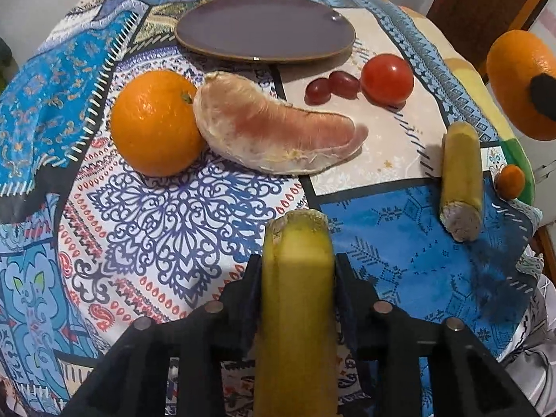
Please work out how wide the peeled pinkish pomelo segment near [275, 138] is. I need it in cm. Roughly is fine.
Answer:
4
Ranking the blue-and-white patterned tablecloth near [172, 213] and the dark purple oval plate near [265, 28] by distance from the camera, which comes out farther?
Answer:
dark purple oval plate
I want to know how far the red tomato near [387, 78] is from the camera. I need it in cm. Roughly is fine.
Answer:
18
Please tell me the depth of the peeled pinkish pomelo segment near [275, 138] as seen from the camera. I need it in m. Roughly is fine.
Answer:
0.14
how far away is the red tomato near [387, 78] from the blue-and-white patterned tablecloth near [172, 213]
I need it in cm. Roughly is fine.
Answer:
19
